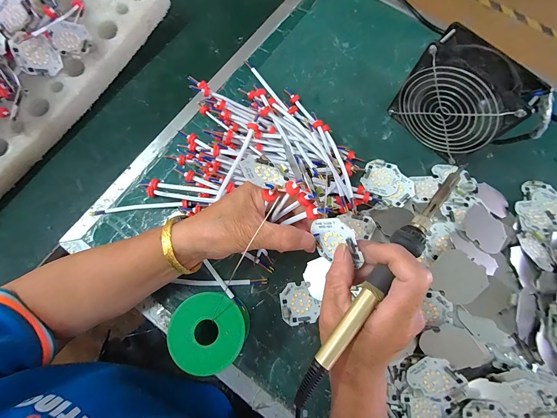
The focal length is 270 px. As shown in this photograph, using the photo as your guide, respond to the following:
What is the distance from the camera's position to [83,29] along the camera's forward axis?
338 millimetres

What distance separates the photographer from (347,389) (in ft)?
0.689

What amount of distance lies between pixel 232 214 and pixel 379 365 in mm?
161

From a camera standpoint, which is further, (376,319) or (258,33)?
(258,33)

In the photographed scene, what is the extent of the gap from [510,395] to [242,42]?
0.547m

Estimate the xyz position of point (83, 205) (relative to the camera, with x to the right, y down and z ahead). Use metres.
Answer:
(-0.252, -0.005, 0.348)

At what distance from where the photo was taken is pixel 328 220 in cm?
22.6

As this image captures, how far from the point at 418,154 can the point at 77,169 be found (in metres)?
0.463

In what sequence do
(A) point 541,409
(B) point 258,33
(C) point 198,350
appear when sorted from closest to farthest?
(C) point 198,350
(A) point 541,409
(B) point 258,33

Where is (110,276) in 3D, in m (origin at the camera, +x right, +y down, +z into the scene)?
(-0.161, 0.064, 0.258)

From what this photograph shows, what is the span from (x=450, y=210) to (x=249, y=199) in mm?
231

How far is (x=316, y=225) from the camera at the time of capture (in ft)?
0.784

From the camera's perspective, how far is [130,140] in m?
0.377

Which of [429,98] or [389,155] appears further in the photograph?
[389,155]

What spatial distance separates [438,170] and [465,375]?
23.3cm

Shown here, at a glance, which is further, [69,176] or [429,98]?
[69,176]

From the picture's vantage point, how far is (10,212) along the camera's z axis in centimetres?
34.7

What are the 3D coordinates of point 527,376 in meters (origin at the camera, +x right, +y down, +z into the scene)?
(0.238, 0.161, 0.258)

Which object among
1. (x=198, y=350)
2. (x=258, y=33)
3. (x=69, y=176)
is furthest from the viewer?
(x=258, y=33)

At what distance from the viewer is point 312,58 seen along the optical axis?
0.409 metres

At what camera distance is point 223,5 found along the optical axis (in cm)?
43.2

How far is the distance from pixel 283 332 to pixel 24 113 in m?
0.428

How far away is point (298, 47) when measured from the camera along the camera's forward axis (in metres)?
0.416
